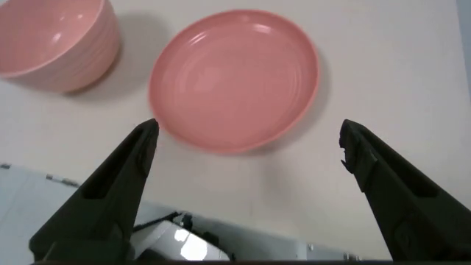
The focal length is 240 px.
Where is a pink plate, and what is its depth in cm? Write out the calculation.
Position in the image: (235, 77)
Edge pixels: (150, 81), (318, 81)
Size in pixels = 318 − 150 = 168 px
Actual size ≈ 16.5 cm
Depth = focal length × actual size ÷ size in pixels = 240 × 16.5 ÷ 168 = 23.6 cm
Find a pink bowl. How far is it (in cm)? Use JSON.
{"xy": [51, 37], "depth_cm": 29.8}
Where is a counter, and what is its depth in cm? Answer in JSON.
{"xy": [390, 88], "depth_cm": 21.0}
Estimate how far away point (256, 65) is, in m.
0.247
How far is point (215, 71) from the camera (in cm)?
25.6
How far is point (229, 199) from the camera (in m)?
0.199
